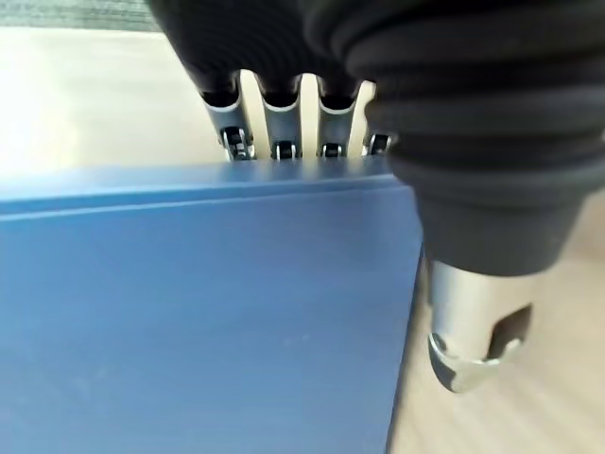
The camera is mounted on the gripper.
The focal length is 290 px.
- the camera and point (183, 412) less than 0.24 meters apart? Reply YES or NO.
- YES
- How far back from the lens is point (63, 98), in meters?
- 0.127 meters
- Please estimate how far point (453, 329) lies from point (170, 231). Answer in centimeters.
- 8.7 centimeters
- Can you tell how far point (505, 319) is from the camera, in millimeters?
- 75 millimeters
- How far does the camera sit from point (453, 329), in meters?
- 0.082 meters
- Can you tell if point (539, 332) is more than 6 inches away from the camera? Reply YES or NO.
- NO
